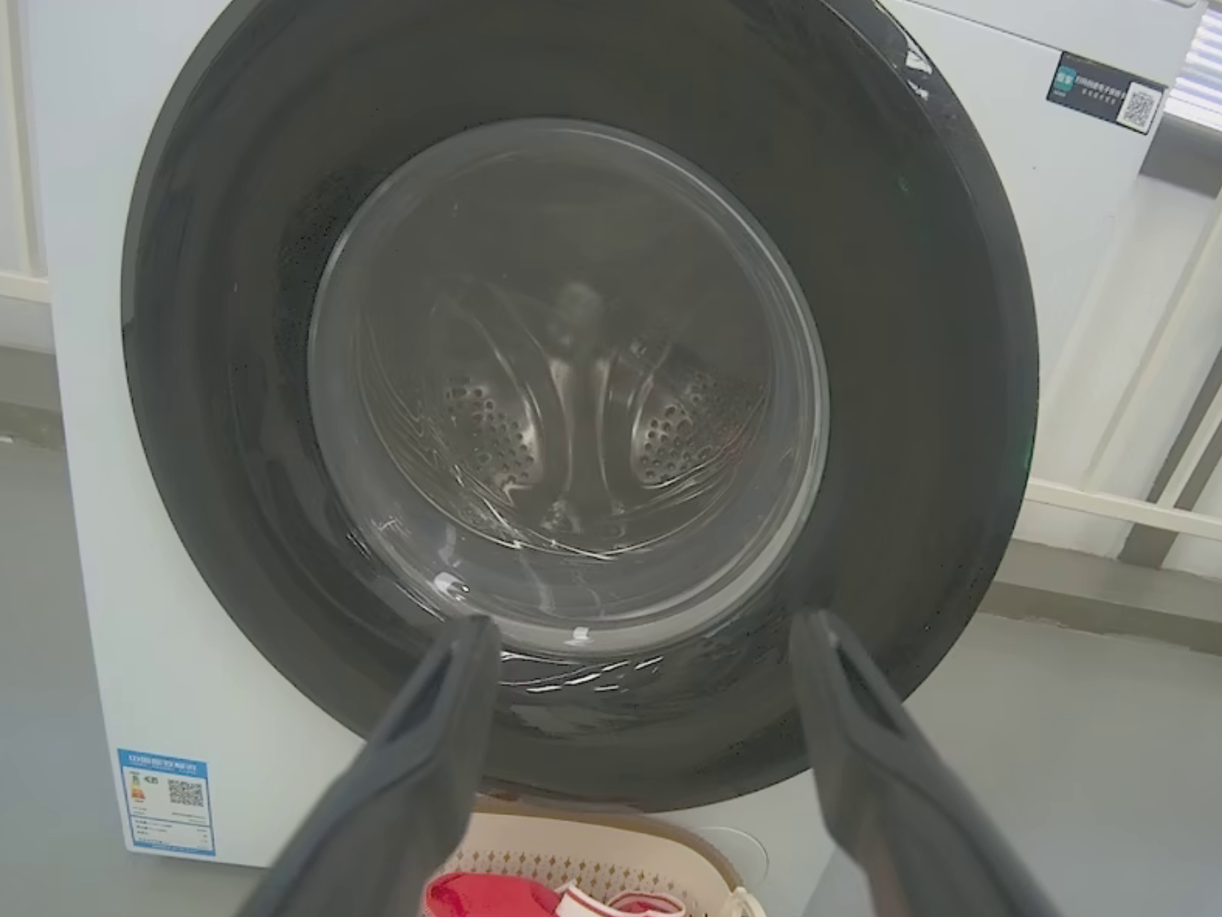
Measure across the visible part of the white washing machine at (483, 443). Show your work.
Real size ≈ 56.2 cm
Edge pixels: (69, 443), (1028, 443)
Apparent size = 1028 − 69 = 959 px
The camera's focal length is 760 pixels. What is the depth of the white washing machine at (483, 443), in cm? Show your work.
Distance = focal length × real size / apparent size = 760 × 56.2 / 959 = 44.5 cm
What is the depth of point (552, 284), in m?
0.47
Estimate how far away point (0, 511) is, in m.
1.08
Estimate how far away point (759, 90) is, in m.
0.37
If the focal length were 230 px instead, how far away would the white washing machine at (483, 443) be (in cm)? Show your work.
Distance = focal length × real size / apparent size = 230 × 56.2 / 959 = 13.5 cm
